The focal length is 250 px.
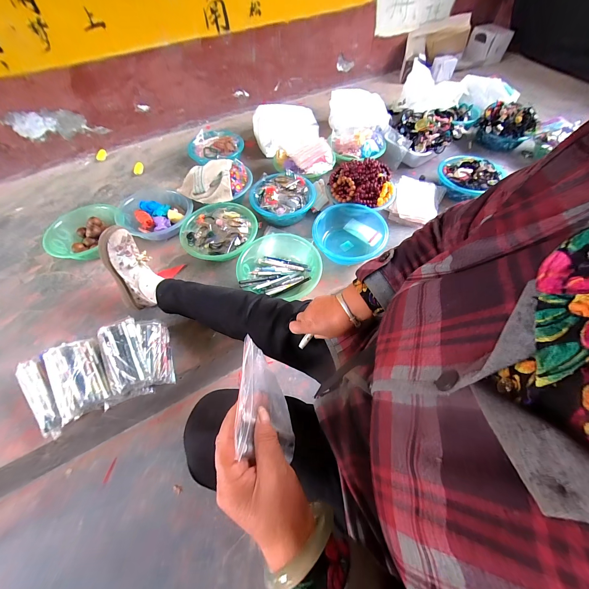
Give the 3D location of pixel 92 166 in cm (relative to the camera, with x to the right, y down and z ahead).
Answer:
(-93.3, -59.3, 115.5)

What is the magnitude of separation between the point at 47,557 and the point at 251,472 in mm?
818

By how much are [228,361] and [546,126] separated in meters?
1.536

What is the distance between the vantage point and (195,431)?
0.370 m

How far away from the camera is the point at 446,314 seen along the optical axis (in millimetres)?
204

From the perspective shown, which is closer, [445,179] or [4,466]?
[4,466]

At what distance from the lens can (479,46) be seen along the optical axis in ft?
5.068

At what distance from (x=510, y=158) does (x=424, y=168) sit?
1.228 ft

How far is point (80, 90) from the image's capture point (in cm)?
103.4

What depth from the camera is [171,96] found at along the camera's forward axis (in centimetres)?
117.2

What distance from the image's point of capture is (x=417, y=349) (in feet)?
0.705

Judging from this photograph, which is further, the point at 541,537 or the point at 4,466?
the point at 4,466

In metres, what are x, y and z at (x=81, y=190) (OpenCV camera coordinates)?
(-0.908, -0.440, 1.063)

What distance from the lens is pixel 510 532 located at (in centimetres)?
12.8

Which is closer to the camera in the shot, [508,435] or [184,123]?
[508,435]

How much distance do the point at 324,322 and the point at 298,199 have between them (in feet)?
1.804

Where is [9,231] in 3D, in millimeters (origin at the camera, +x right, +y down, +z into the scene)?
(-1066, -236, 936)

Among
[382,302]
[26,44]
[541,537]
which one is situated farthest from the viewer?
[26,44]

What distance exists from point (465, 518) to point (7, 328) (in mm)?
1074

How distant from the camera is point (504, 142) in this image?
1067 mm

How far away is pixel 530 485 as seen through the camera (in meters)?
0.116

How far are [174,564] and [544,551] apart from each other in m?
0.816

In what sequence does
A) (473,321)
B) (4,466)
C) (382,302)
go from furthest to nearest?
1. (4,466)
2. (382,302)
3. (473,321)
